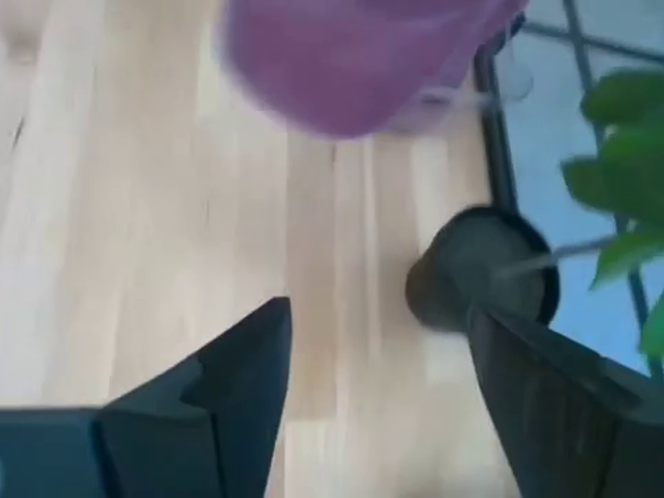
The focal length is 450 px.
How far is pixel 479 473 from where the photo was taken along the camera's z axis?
422 millimetres

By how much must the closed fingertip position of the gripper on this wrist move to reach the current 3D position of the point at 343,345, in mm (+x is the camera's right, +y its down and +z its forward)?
(1, 70, 308)

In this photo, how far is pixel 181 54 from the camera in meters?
0.449

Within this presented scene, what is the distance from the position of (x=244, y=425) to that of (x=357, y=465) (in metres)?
0.353

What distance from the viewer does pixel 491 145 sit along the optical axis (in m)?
0.534

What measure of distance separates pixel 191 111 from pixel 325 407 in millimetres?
304

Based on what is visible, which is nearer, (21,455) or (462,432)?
(21,455)

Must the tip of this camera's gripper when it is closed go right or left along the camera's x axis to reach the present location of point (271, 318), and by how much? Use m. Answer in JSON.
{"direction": "left", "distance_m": 0.023}

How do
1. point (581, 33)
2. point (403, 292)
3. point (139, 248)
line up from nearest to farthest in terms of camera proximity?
point (139, 248)
point (403, 292)
point (581, 33)

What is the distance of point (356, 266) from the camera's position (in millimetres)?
443

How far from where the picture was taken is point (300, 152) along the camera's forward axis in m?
0.459

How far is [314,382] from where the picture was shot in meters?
0.400

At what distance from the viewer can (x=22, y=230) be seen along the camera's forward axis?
0.362 meters

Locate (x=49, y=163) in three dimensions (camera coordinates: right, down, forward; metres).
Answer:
(-0.241, -0.072, 0.382)

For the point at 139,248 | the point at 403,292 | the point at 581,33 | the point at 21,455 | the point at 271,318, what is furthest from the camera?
the point at 581,33

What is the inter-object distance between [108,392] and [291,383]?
0.145m

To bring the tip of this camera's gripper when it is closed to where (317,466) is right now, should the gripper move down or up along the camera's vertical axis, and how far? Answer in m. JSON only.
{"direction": "down", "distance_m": 0.166}

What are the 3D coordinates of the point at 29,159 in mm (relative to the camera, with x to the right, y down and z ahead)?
(-255, -75, 378)

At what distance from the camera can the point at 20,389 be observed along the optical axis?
0.332m

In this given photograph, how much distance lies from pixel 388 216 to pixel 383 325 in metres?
0.113

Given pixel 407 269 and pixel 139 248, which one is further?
pixel 407 269

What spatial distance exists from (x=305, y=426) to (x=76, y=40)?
0.411 metres

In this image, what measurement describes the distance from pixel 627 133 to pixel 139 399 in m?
0.198

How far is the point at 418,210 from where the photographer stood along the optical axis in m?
0.483

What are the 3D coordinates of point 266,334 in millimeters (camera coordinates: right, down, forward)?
(-13, 17, 89)

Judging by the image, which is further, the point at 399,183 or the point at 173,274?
the point at 399,183

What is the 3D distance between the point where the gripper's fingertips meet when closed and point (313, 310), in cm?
31.2
